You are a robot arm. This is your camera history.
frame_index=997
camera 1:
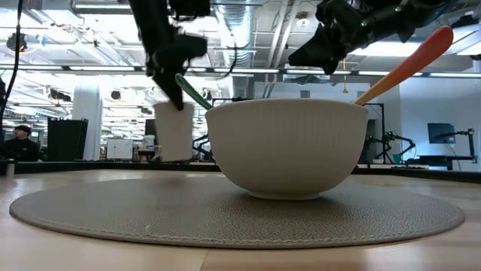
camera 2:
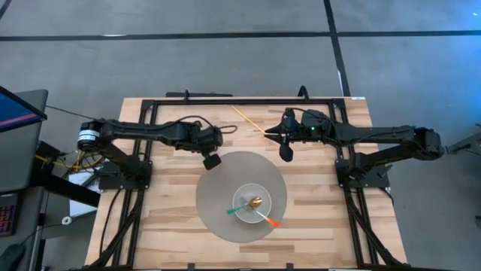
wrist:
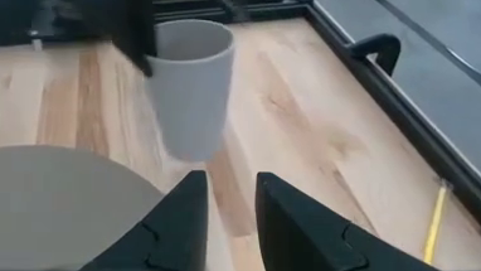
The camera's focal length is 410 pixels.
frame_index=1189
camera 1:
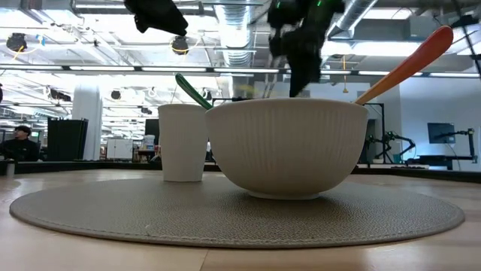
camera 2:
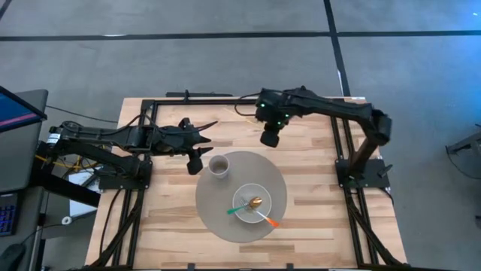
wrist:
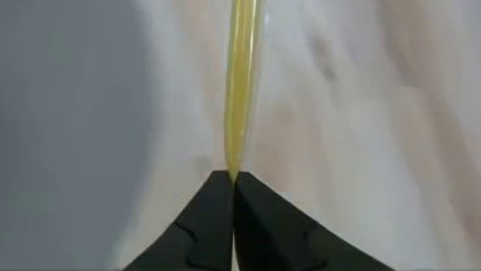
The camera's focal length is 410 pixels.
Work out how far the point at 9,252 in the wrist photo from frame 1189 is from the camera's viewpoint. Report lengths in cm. That's 26.2cm.
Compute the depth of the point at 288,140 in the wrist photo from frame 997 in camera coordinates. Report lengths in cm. Approximately 45.2cm.
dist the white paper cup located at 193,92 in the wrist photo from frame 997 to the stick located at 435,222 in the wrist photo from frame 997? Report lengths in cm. They're about 24.1cm apart.
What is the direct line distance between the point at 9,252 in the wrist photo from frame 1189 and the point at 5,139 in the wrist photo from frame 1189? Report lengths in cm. Somewhere around 7.6cm.
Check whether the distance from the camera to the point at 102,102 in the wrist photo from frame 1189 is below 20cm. nope
